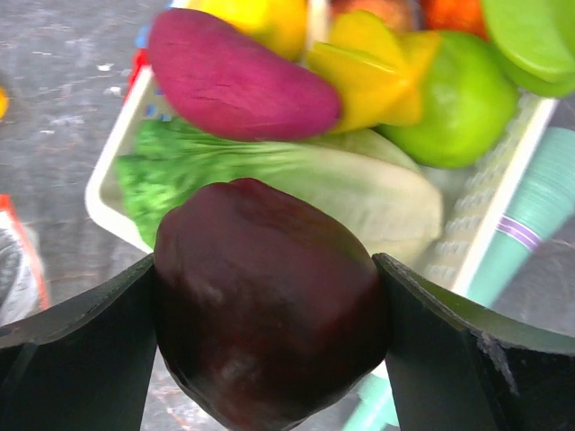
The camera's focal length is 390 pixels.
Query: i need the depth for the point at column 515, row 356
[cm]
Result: 6.3
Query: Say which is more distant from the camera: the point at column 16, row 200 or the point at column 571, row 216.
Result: point at column 16, row 200
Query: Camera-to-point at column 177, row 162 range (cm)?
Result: 19.0
